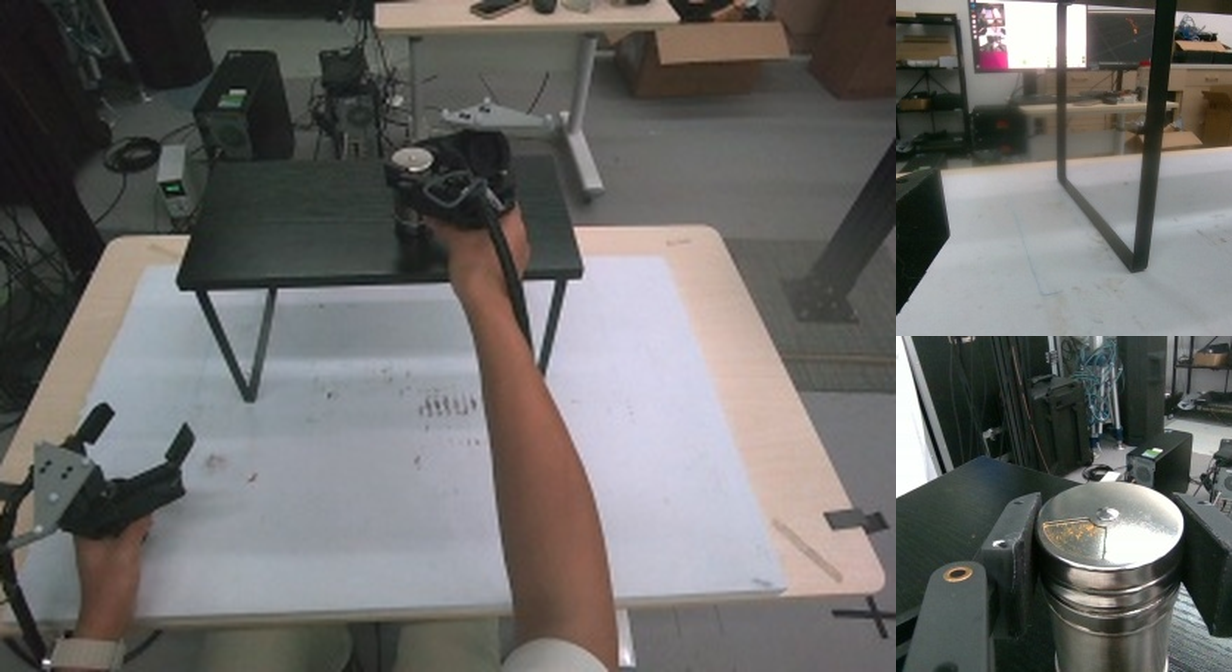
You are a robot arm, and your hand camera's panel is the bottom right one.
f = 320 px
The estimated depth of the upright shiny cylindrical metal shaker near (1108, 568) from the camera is 3 in.
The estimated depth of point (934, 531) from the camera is 9 in.
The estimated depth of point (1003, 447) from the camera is 83 in.
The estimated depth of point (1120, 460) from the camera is 91 in.
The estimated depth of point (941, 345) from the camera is 66 in.
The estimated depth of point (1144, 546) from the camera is 3 in.
